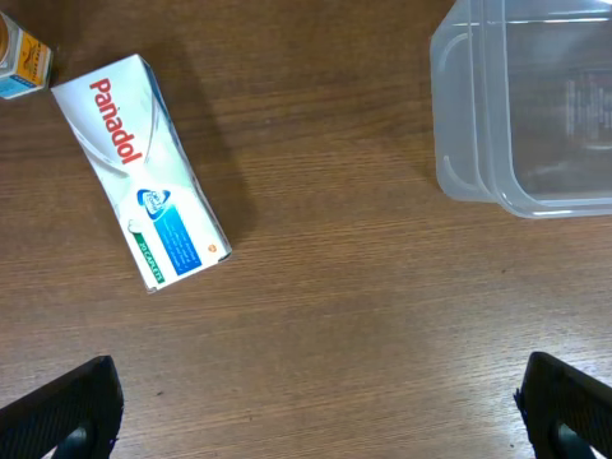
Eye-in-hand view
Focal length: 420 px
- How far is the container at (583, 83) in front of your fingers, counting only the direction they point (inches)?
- 8.7 inches.
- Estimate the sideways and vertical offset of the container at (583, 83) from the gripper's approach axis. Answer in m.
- Right 0.173 meters, then up 0.040 meters.
